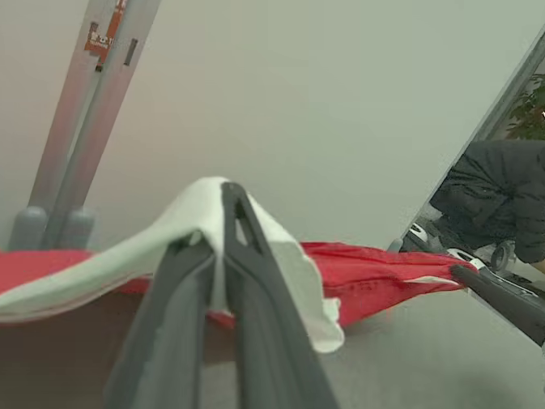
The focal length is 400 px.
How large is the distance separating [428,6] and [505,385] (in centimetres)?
66.2

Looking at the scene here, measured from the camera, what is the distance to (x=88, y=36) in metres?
0.440

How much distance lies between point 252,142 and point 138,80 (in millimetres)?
252

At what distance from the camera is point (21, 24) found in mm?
387

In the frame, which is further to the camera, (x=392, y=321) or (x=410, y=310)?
(x=410, y=310)

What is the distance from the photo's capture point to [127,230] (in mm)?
648

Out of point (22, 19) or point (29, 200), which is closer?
point (22, 19)

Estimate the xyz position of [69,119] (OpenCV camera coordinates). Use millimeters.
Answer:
(-268, -112, 482)

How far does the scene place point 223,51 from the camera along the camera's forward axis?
56.8cm

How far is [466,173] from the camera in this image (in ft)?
5.951

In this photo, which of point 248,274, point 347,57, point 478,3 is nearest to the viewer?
point 248,274

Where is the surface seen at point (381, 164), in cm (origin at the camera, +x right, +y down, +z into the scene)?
(25.9, -9.9, 100.9)

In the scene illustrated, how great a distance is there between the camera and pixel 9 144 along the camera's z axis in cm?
45.0

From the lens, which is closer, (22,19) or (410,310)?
(22,19)

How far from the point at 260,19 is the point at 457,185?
1480 millimetres

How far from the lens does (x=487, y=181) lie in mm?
1774

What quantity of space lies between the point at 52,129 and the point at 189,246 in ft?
1.595

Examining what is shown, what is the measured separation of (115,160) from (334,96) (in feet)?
1.417

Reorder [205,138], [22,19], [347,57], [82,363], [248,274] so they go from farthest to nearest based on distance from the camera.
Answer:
[347,57]
[205,138]
[22,19]
[82,363]
[248,274]

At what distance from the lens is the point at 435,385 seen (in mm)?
374

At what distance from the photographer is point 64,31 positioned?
41.9cm

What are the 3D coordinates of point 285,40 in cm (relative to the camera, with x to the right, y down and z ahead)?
(2.1, -26.3, 62.5)

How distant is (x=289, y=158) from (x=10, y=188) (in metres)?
0.498
